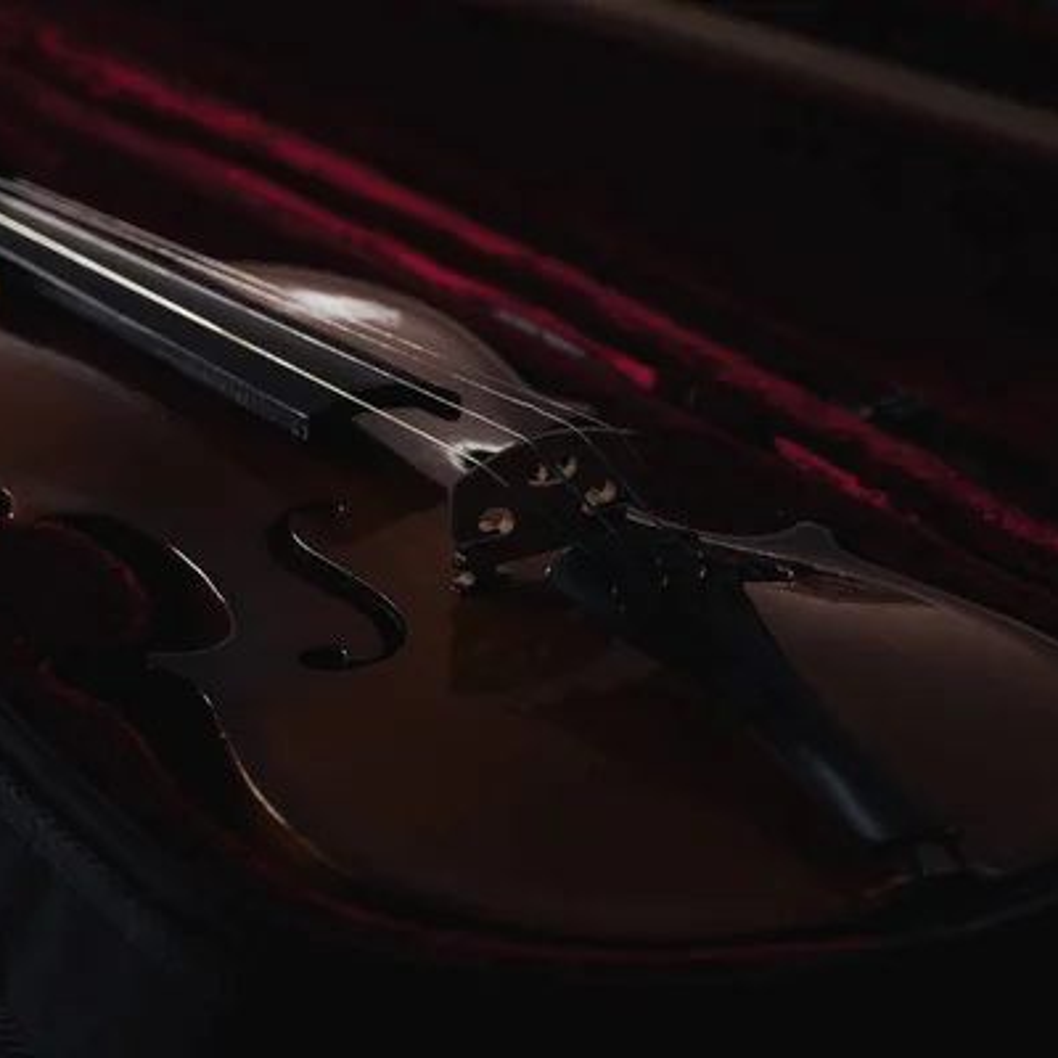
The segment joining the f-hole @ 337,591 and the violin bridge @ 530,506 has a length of 45 millimetres.
